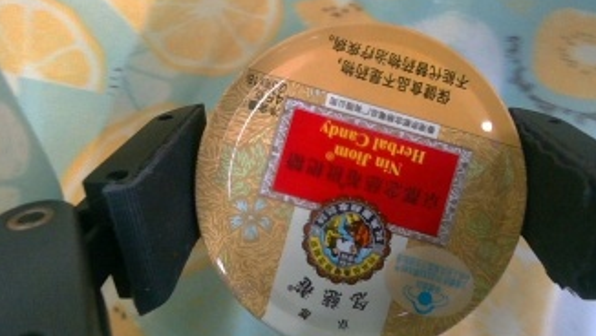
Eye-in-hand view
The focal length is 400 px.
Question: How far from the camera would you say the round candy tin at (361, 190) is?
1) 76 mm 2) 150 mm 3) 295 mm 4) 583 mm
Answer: 1)

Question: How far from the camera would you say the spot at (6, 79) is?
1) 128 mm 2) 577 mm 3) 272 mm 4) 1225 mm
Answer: 1)

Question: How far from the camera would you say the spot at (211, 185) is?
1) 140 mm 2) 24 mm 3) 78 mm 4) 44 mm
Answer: 3)

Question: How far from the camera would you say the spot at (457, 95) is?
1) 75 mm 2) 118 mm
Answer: 1)

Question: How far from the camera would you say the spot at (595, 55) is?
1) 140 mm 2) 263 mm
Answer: 1)

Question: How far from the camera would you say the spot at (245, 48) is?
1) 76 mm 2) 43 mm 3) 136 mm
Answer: 3)

